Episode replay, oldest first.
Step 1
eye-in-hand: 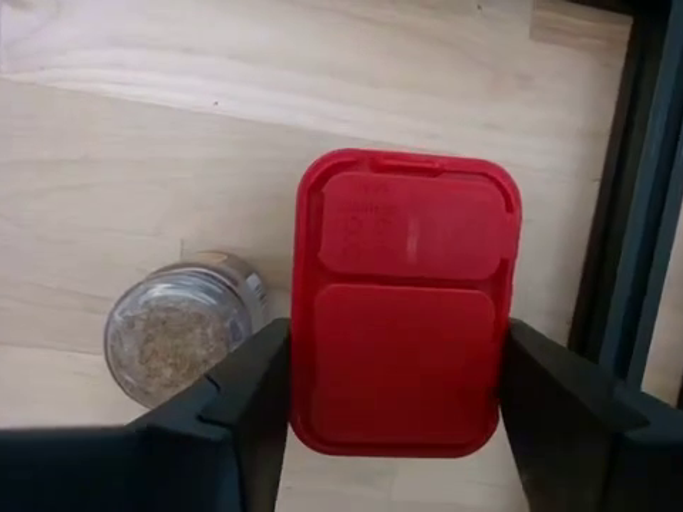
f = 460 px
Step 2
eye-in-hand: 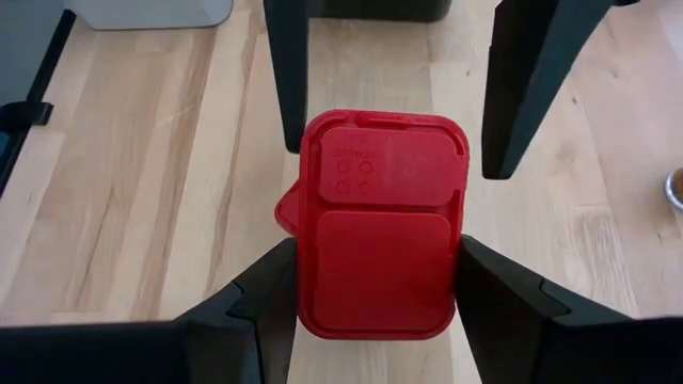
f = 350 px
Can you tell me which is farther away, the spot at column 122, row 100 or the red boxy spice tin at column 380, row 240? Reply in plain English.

The spot at column 122, row 100, it's more distant.

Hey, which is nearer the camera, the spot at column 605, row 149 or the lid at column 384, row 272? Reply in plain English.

The lid at column 384, row 272 is closest.

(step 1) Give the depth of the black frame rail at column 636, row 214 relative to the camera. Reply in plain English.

It's 0.162 metres away.

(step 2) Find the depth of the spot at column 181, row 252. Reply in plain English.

I'd estimate 0.298 metres.

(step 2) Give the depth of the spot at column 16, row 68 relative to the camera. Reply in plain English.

About 0.387 metres.

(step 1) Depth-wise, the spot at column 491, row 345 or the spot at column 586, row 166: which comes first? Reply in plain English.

Pretty sure it's the spot at column 491, row 345.

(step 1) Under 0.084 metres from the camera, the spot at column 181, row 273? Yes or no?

No

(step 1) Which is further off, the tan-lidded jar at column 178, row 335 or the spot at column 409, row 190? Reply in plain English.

The tan-lidded jar at column 178, row 335 is the farther one.

